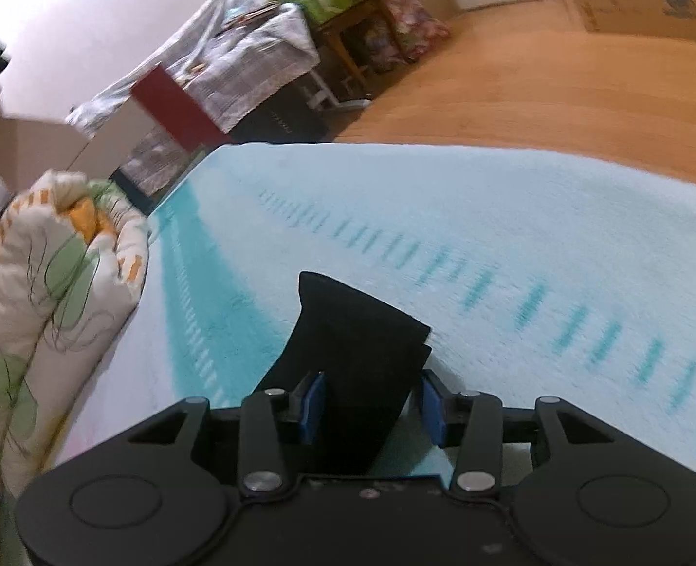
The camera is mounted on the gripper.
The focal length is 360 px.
Locate any sheet and estimate the distance from the camera (cm).
(508,241), 18.3cm
Quick one: depth of point (304,123)?
around 149.4cm
Distance of point (354,416) relative to point (413,277)?
around 9.5cm
Locate the wooden floor and estimate the distance from the camera (cm).
(532,96), 87.5cm
In this picture, how far from the camera is the cluttered covered table at (235,62)?
around 110.8cm
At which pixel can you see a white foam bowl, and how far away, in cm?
I can't find the white foam bowl in this picture.
